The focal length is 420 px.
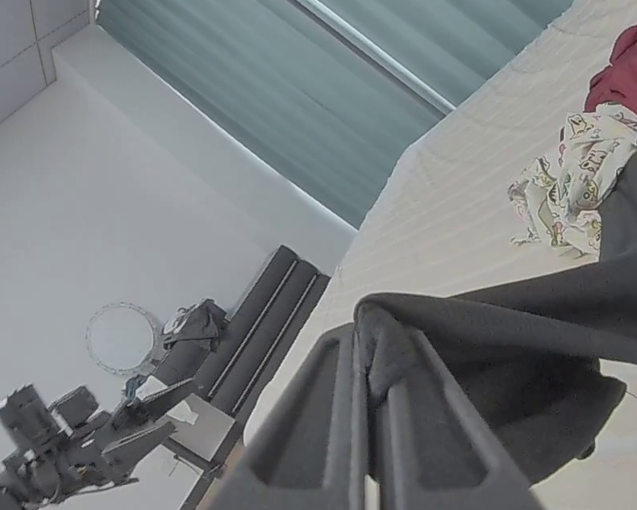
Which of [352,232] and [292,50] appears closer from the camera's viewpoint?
[292,50]

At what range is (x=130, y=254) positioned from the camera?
3.08 metres

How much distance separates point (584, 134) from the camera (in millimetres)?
499

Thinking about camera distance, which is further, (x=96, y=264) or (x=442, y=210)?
(x=96, y=264)

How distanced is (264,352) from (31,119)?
2604 millimetres

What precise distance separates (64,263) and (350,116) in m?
2.31

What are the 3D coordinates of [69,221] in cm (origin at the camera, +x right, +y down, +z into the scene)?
(-187.6, -15.0, 297.5)

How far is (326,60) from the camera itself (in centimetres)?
212.2

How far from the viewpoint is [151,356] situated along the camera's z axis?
9.766 ft

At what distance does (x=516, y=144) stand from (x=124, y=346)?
113.30 inches

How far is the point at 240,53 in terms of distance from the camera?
7.931 ft

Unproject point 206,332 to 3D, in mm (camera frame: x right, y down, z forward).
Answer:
(-710, 506, 2737)

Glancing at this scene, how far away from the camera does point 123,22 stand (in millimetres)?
2781

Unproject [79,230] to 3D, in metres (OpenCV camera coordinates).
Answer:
(-1.794, -0.092, 2.993)

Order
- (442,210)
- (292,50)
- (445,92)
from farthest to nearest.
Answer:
1. (292,50)
2. (445,92)
3. (442,210)

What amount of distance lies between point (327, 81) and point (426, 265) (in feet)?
5.24

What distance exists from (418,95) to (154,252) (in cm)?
224.2

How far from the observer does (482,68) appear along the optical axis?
1713 millimetres

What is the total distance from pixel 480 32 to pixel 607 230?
152.1 centimetres

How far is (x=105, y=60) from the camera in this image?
2.96 metres

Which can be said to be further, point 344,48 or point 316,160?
point 316,160

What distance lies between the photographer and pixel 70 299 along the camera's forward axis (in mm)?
2891

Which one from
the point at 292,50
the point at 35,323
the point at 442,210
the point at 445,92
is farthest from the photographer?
the point at 35,323
